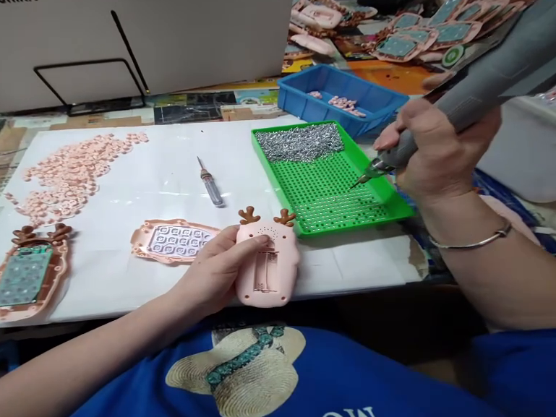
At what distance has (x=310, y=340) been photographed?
21.0 centimetres

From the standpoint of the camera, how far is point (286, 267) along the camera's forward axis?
23.8 centimetres

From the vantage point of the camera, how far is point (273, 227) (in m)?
0.256

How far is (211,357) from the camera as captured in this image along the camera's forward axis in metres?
0.186

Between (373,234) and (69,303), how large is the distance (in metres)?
0.388

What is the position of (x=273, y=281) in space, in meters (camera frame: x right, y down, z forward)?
(-0.007, 0.102, 0.237)

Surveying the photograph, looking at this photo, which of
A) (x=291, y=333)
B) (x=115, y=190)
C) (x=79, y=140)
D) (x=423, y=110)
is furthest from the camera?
(x=79, y=140)

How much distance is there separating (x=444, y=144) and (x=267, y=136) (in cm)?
24.9

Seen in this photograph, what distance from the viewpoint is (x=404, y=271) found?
0.301 m

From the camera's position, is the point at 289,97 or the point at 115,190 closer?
the point at 115,190

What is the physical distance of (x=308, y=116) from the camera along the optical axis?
1.451 ft

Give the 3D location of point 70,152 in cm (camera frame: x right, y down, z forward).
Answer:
(-34.6, -12.3, 33.6)

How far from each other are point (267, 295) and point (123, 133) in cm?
42.4

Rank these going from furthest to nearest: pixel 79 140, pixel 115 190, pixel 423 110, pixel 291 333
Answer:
pixel 79 140 > pixel 115 190 > pixel 291 333 > pixel 423 110

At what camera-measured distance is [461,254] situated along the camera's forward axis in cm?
25.6

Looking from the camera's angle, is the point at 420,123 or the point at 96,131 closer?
the point at 420,123

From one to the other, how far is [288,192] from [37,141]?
1.488 ft

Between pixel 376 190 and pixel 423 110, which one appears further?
pixel 376 190

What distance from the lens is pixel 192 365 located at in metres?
0.172

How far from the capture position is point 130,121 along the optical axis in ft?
1.318

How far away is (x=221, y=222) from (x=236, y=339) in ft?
0.583

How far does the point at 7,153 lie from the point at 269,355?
55.9 cm

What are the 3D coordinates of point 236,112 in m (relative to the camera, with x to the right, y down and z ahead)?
(-0.085, -0.249, 0.450)
